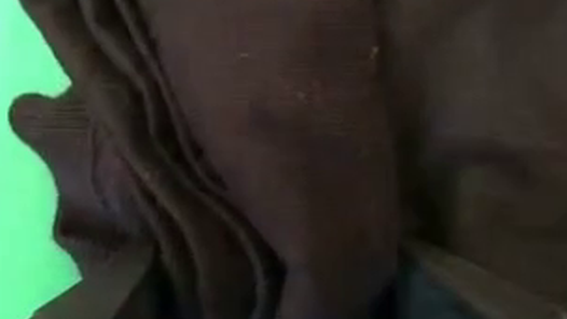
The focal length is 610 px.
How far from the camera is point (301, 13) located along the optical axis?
11.0 cm

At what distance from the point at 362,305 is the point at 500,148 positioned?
42 millimetres

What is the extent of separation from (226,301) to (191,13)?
5.1 cm

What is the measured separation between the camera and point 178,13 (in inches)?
4.25

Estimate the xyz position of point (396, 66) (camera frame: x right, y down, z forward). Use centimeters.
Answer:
(2.2, -1.8, 12.2)

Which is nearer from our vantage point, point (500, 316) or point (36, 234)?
point (500, 316)

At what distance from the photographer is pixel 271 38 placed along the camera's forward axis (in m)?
0.108

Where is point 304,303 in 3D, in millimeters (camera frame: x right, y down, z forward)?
(3, 24, 100)

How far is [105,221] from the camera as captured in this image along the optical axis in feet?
0.357

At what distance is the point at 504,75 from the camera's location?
0.123m

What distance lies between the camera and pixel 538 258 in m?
0.119

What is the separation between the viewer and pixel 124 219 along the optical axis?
0.349 ft

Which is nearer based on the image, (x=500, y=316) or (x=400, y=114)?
(x=500, y=316)

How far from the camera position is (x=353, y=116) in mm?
109

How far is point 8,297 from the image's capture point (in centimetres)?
11.4

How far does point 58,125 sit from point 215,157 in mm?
33

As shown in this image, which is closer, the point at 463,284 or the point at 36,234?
the point at 463,284

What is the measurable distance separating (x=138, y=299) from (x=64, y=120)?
4.7 centimetres

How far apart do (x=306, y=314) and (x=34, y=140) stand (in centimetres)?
6.1

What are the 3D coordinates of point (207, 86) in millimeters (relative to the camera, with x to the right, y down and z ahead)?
(-13, -13, 105)

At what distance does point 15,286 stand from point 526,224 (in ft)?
0.327
